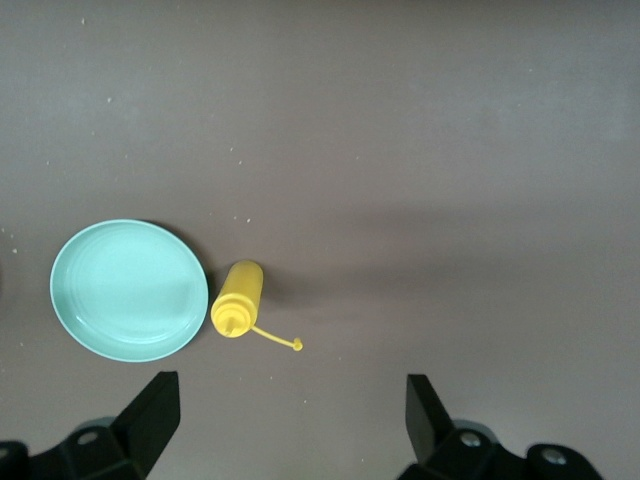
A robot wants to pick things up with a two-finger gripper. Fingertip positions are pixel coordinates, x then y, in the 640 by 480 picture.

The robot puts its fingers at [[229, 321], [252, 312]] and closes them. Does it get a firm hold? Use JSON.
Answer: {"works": false, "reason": "too_narrow"}

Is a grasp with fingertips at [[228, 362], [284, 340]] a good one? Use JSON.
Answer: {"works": false, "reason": "finger_hits_object"}

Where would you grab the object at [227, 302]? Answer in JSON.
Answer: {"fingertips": [[201, 308], [269, 298]]}

